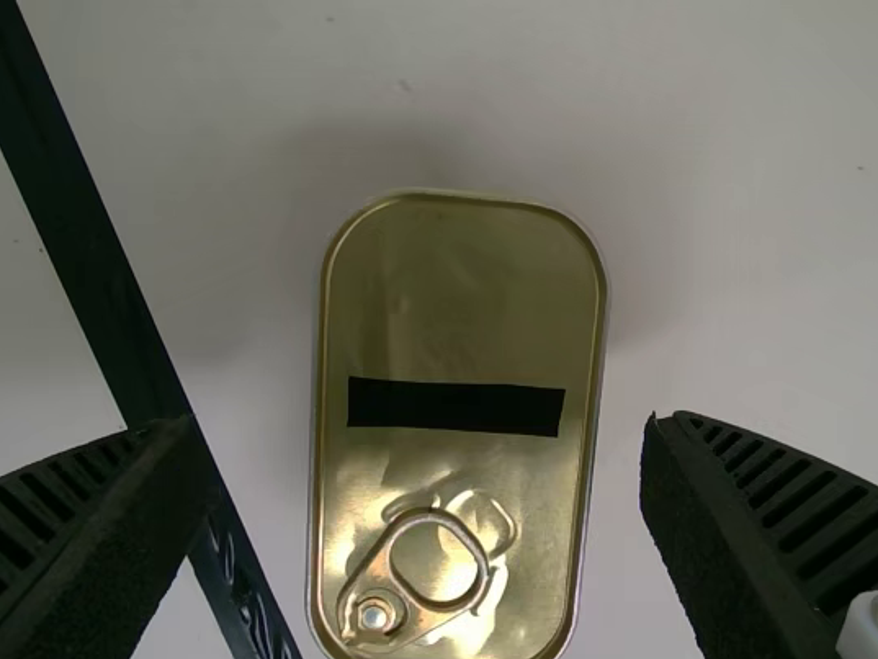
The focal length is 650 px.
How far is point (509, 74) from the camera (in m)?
0.164
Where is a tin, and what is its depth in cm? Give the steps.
Location: (461, 318)
Opposite edges: (315, 430), (592, 449)
Size in the image = sqrt((592 - 315)^2 + (449 - 430)^2) = 278 px
True size: about 5.7 cm
Distance = focal length * true size / size in the image = 650 * 5.7 / 278 = 13.3 cm
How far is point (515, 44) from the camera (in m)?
0.163
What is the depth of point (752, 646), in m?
0.073
